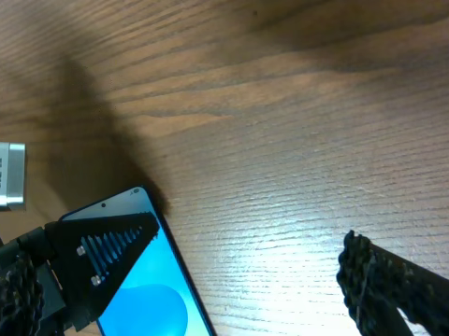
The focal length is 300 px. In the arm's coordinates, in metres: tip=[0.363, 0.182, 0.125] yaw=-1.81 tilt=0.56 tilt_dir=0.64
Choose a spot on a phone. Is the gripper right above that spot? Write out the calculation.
Phone: at (156, 308)
Where the gripper would land: (262, 201)
Error right in the image ~ -0.081 m
Error up in the image ~ -0.095 m
Image right, in the arm's axes = (cos(yaw), sin(yaw)) = (cos(-1.81), sin(-1.81)) = (-0.237, -0.972)
Image up, in the arm's axes = (-sin(yaw), cos(yaw)) = (0.972, -0.237)
Move = error right * image right + error up * image up = -0.081 * (-0.237, -0.972) + (-0.095) * (0.972, -0.237) = (-0.073, 0.101) m
New position = tip + move = (0.363, 0.182) + (-0.073, 0.101) = (0.290, 0.283) m
Length of the move = sqrt((-0.073)**2 + 0.101**2) = 0.125 m
Lined up (within 0.02 m)? 0.125 >= 0.02, so no
